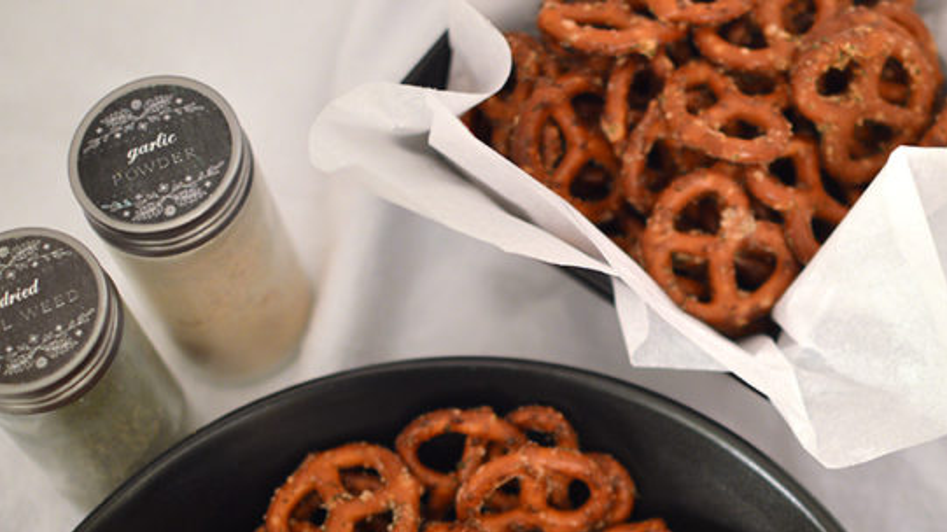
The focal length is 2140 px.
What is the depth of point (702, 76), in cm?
58.0
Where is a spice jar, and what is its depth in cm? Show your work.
Location: (193, 224)
Edges: (119, 88), (273, 368)
Apparent size = √((273 - 119)² + (368 - 88)²) = 320 px
Physical size ≈ 8.2 cm
Depth = focal length × physical size / apparent size = 2140 × 8.2 / 320 = 54.8 cm
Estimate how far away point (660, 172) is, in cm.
59.2
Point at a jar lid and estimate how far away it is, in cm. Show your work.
Location: (160, 165)
Edges: (88, 217), (233, 112)
Apparent size = √((233 - 88)² + (217 - 112)²) = 179 px
Physical size ≈ 4.6 cm
Depth = focal length × physical size / apparent size = 2140 × 4.6 / 179 = 55.0 cm
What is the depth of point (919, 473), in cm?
62.8
